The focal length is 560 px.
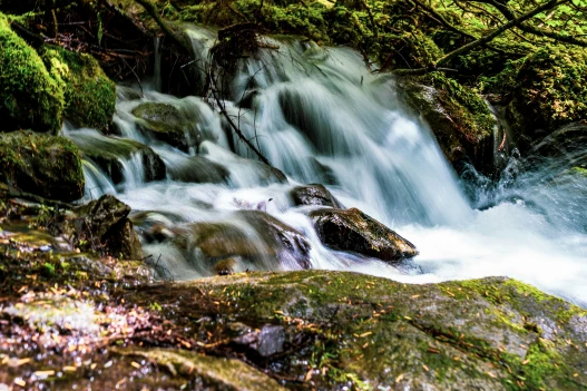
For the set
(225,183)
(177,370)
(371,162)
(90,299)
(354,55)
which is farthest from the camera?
(354,55)

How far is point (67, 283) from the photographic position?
218 centimetres

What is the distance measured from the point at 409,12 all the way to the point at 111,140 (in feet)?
18.8

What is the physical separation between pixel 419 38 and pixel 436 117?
181 cm

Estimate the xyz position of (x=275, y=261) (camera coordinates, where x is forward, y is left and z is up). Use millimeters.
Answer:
(4423, 138, -513)

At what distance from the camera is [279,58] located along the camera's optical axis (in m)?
8.14

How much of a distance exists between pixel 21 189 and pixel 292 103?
174 inches

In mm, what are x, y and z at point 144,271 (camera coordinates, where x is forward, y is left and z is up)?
(2587, 677, -342)

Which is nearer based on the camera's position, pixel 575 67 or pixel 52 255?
pixel 52 255

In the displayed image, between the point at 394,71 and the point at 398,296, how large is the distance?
6319 mm

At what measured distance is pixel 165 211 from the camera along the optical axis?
467cm

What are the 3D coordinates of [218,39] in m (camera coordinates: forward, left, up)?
(7.25, 0.97, 2.04)

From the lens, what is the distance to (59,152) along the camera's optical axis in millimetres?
4168

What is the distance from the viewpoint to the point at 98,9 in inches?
272

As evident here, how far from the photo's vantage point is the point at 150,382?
63.1 inches

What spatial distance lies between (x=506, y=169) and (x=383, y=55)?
2715mm

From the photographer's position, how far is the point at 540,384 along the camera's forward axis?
204 cm

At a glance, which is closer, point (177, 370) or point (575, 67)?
point (177, 370)

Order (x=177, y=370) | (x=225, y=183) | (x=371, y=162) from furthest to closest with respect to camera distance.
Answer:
(x=371, y=162) > (x=225, y=183) > (x=177, y=370)

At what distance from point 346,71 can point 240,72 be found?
1714mm

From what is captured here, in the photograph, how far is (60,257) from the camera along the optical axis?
7.85 ft

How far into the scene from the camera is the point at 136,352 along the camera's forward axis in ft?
5.71

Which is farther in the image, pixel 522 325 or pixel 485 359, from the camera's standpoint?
pixel 522 325
